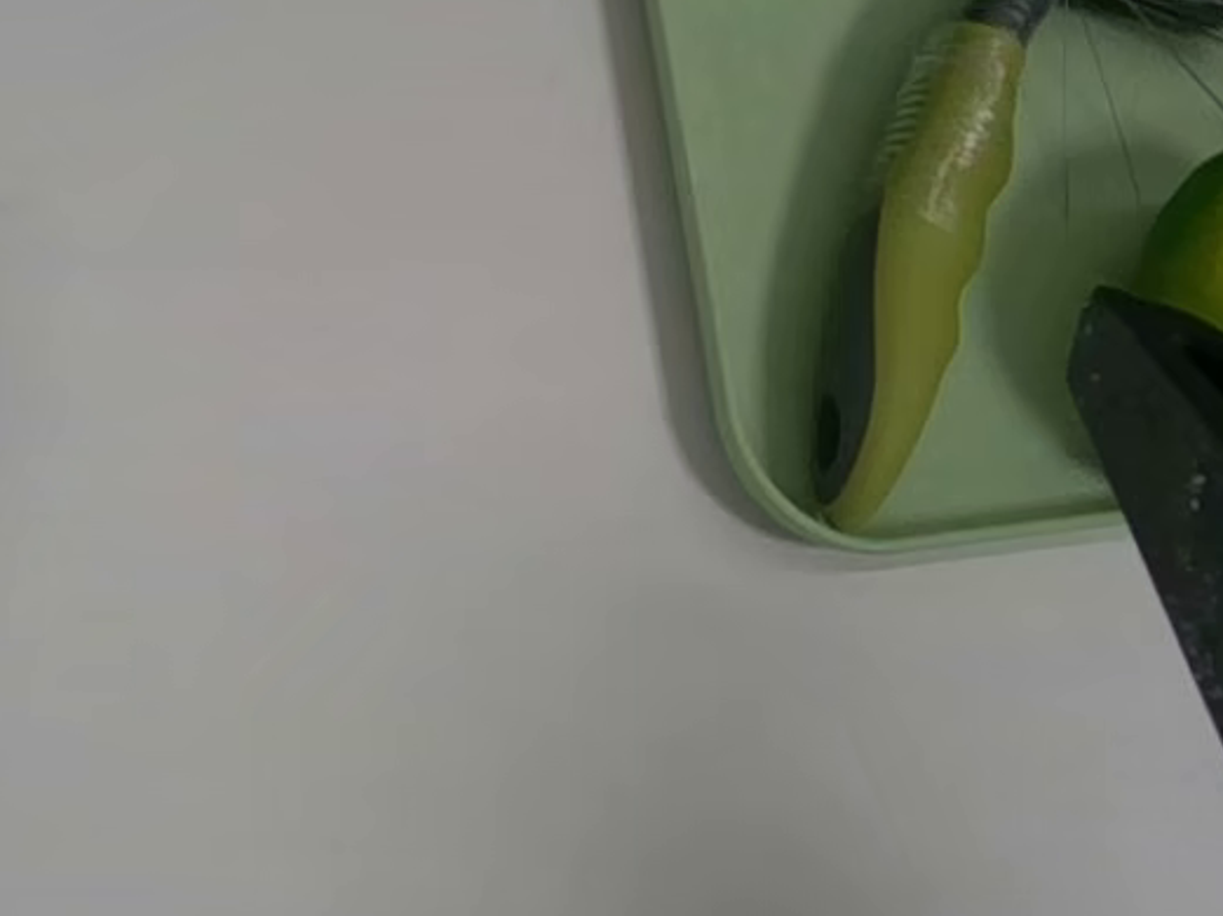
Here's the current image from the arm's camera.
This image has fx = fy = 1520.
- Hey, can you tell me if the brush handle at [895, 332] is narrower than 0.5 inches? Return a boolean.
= false
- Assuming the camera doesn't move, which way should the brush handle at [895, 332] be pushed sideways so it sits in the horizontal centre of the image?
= left
